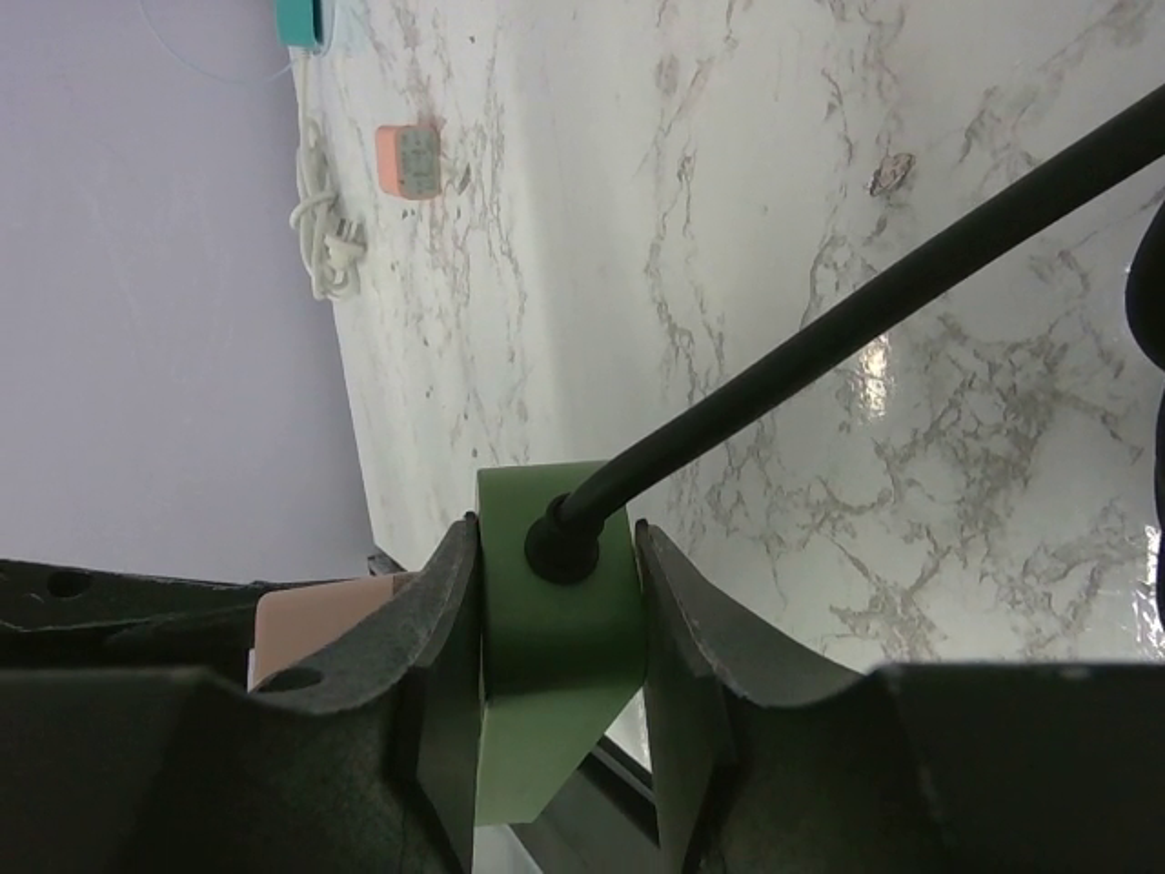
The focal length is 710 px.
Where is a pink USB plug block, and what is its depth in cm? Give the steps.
Location: (406, 146)
Edges: (407, 126), (407, 199)
Size in the image = 199 - 126 = 73 px
Actual size ~ 4.1 cm
Distance from the camera = focal length * actual size / size in the image = 710 * 4.1 / 73 = 39.9 cm
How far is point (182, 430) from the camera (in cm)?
79.4
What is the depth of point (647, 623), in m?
0.091
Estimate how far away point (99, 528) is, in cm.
76.2
